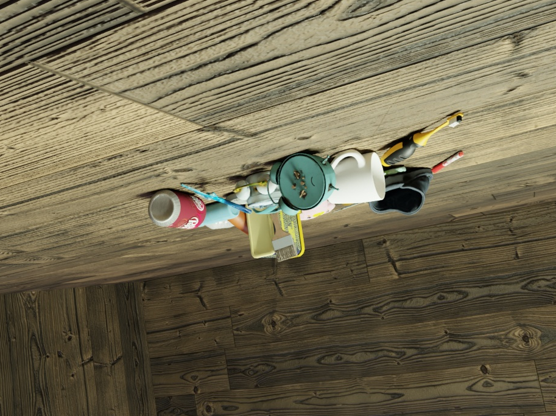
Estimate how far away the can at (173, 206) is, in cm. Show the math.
Edge pixels: (148, 205), (205, 215)
Real size parallel to the image plane: about 10.3 cm
Size in the image = sqrt((205 - 148)^2 + (215 - 205)^2) = 58 px
Focal length: about 560 px
Distance = focal length * real size / size in the image = 560 * 10.3 / 58 = 99.4 cm
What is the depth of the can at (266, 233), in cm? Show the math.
Edge pixels: (248, 236), (303, 236)
Real size parallel to the image plane: about 12.0 cm
Size in the image = 303 - 248 = 55 px
Distance = focal length * real size / size in the image = 560 * 12.0 / 55 = 122.2 cm
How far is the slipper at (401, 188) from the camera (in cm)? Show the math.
Edge pixels: (369, 203), (424, 202)
Real size parallel to the image plane: about 11.4 cm
Size in the image = sqrt((424 - 369)^2 + (203 - 202)^2) = 55 px
Distance = focal length * real size / size in the image = 560 * 11.4 / 55 = 116.1 cm
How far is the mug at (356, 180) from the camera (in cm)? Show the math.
Edge pixels: (329, 196), (384, 196)
Real size parallel to the image plane: about 9.3 cm
Size in the image = 384 - 329 = 55 px
Distance = focal length * real size / size in the image = 560 * 9.3 / 55 = 94.7 cm
